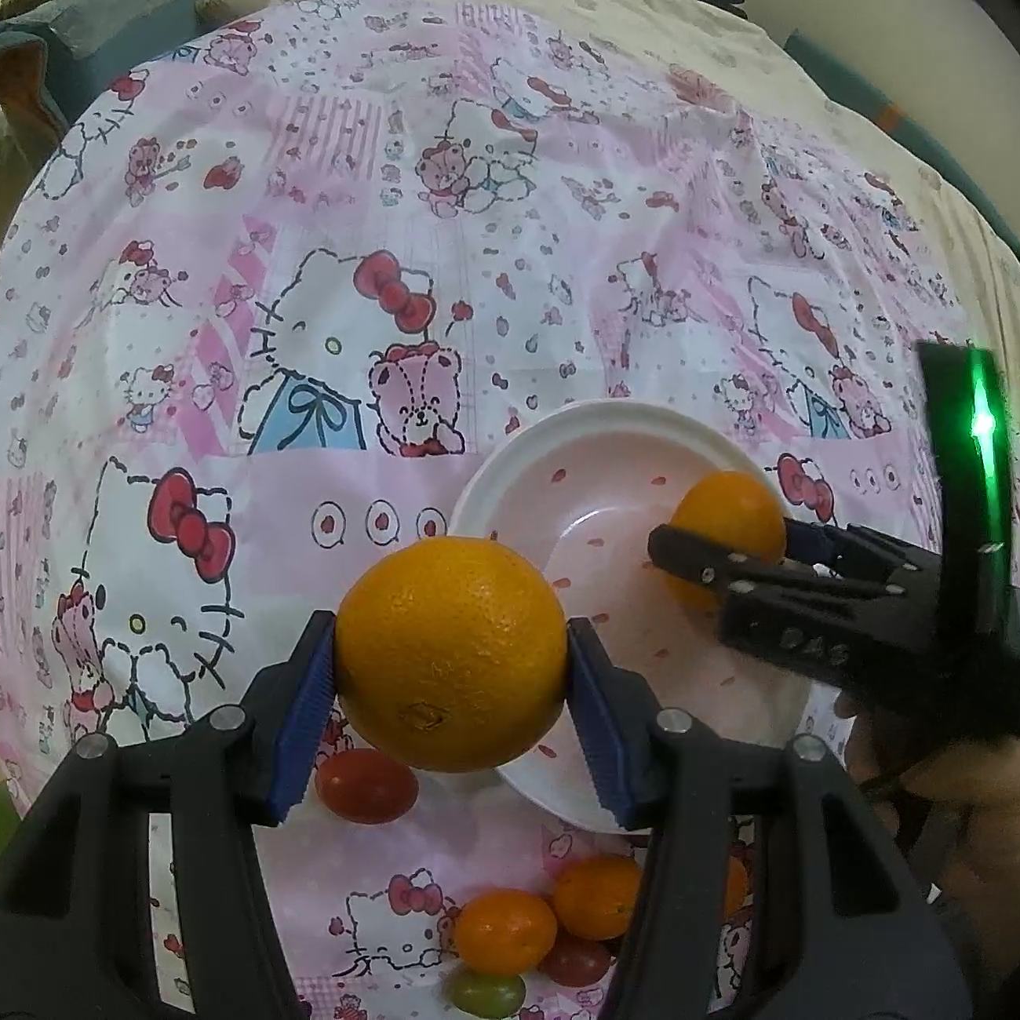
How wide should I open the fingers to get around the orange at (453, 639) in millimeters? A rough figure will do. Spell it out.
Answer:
fifty-three millimetres
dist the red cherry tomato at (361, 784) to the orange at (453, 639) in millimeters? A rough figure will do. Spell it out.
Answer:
ninety-eight millimetres
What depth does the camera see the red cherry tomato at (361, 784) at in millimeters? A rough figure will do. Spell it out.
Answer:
one hundred fifty-two millimetres
